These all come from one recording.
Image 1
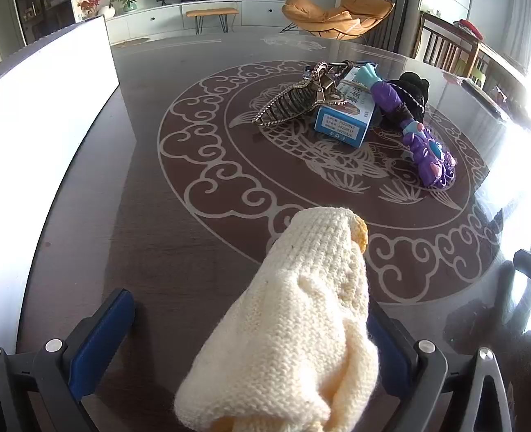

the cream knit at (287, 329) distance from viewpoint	61mm.
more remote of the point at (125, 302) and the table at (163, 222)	The table at (163, 222).
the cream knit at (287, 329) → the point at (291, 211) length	99mm.
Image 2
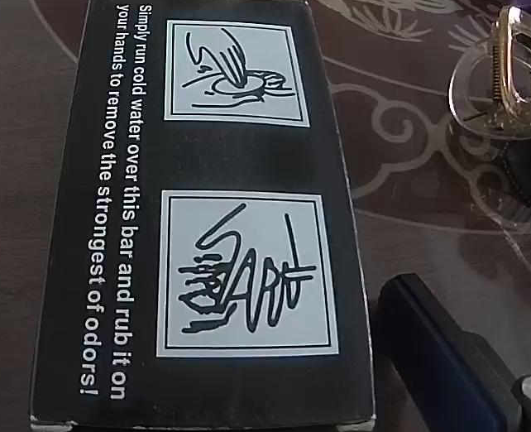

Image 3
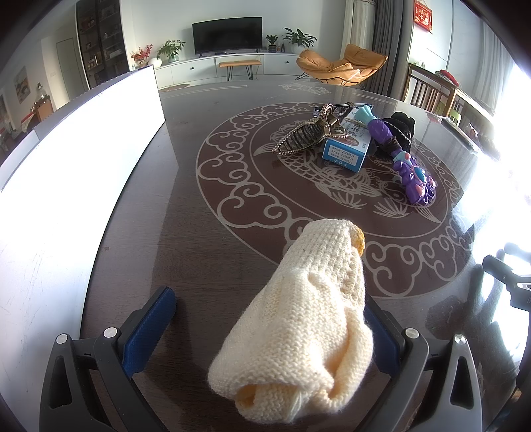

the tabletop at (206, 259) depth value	136mm.
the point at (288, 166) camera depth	194mm.
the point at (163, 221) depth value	156mm.
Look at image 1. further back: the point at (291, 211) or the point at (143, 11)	The point at (143, 11).
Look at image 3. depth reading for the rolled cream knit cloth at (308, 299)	67mm.
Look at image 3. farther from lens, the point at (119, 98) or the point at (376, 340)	The point at (119, 98).
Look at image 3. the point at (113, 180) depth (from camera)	161mm.
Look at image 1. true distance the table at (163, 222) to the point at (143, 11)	2909mm.
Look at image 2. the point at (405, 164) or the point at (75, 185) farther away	The point at (405, 164).
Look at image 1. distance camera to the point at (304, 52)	356mm.
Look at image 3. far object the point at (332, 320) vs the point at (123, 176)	The point at (123, 176).
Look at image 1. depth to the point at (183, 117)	211mm.
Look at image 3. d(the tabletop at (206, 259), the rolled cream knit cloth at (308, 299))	88mm.
